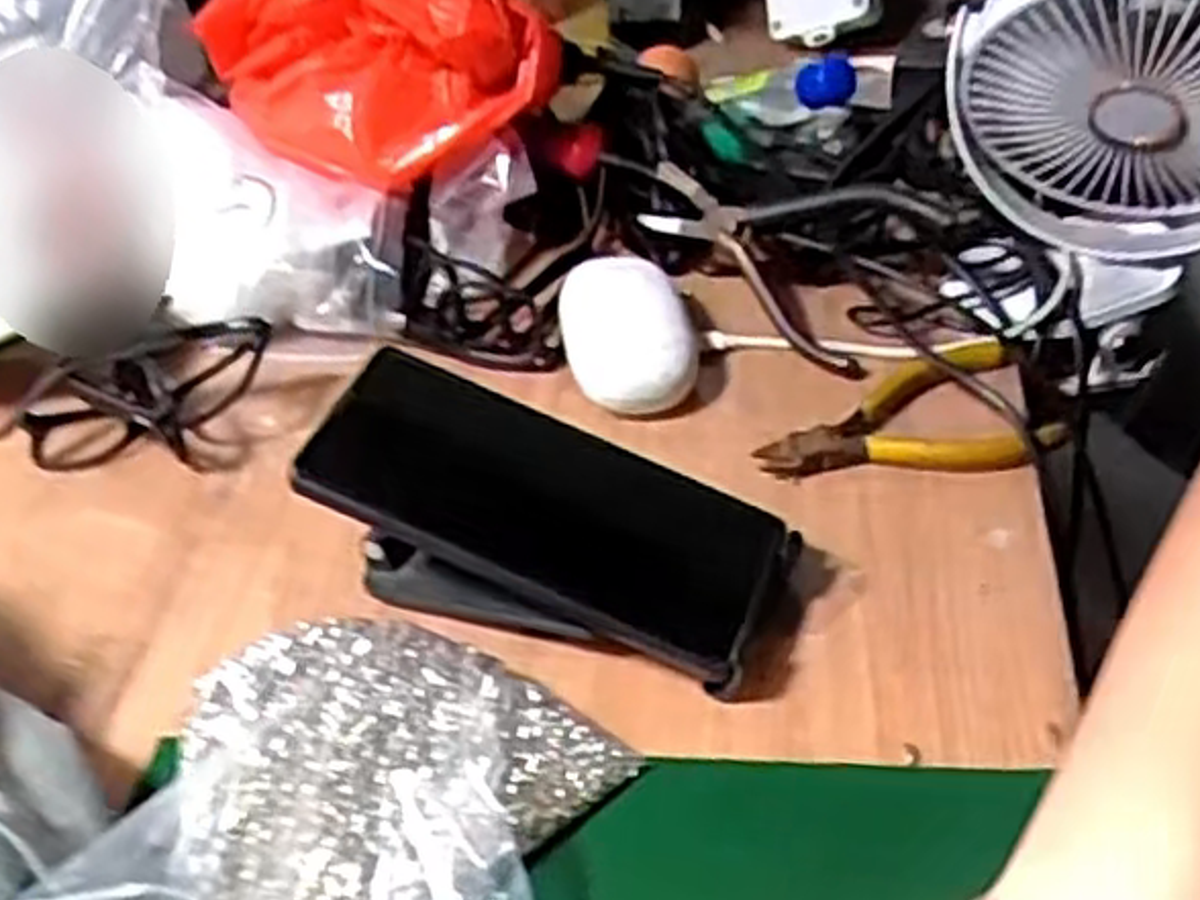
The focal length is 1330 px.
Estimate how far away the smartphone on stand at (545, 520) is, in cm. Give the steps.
Edge pixels: (329, 409), (764, 615)
Physical size ≈ 17.1 cm
Apparent size = √((764 − 329)² + (615 − 409)²) = 481 px
Distance = focal length × physical size ÷ apparent size = 1330 × 17.1 ÷ 481 = 47.3 cm
